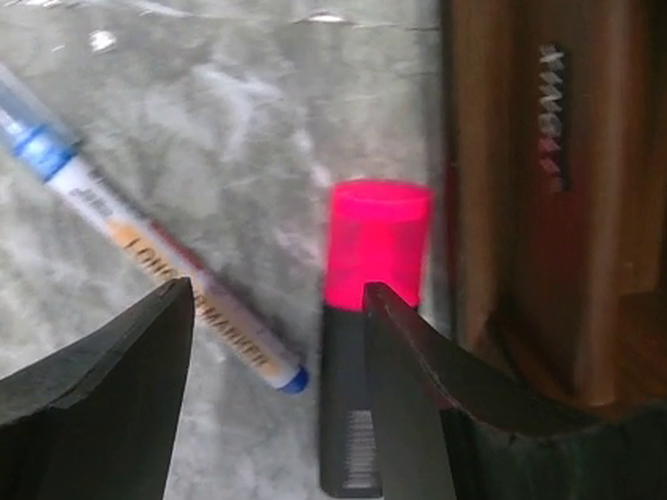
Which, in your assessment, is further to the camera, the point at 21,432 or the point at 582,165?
the point at 582,165

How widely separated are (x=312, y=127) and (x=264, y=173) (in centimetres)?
1.8

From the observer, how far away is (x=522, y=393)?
0.277 feet

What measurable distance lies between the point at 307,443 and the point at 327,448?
0.043ft

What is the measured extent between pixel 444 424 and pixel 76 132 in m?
0.128

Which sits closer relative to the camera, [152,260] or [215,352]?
[152,260]

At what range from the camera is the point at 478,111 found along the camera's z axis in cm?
14.5

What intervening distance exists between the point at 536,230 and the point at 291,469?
0.394 ft

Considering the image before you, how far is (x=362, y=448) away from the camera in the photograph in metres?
0.193

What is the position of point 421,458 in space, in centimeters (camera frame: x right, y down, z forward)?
(1.1, 2.6, 8.2)

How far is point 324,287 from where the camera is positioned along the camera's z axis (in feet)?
0.573

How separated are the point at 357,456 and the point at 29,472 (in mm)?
143

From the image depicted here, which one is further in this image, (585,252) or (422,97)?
(422,97)

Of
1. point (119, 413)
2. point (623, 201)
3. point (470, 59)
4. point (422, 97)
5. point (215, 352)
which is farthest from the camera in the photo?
point (215, 352)

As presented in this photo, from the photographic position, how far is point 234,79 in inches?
6.10

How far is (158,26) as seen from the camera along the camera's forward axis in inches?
5.81

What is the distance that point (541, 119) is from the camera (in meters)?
0.129

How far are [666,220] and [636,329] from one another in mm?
29

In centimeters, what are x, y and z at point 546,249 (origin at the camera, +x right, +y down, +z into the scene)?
(4.6, 0.0, 13.9)

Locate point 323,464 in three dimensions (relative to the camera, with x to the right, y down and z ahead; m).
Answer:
(-0.004, 0.068, 0.200)

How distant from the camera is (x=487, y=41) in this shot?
0.454 ft

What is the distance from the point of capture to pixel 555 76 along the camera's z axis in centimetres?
11.9

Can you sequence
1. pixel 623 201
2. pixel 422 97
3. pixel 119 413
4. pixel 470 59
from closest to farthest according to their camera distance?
pixel 119 413 < pixel 623 201 < pixel 470 59 < pixel 422 97
